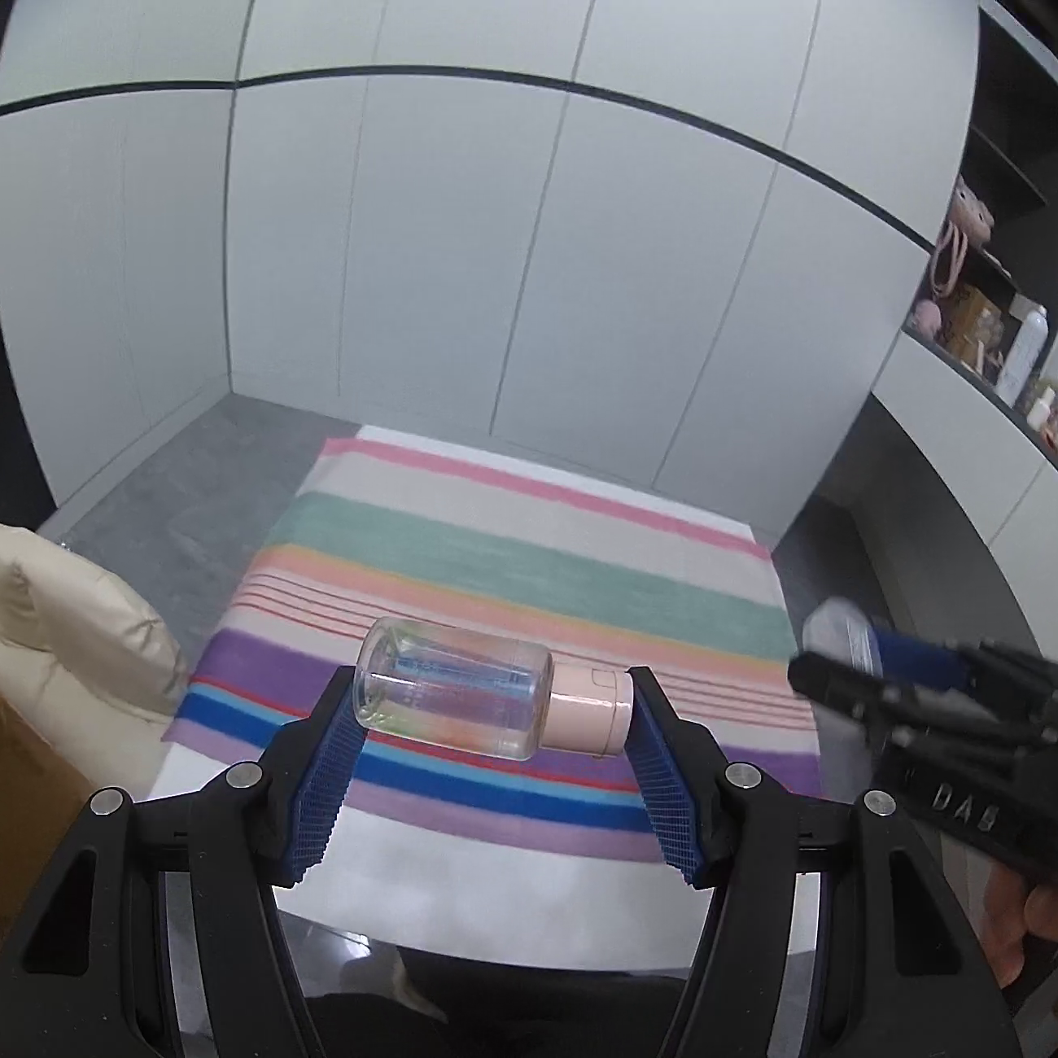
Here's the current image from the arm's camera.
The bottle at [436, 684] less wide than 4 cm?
Yes

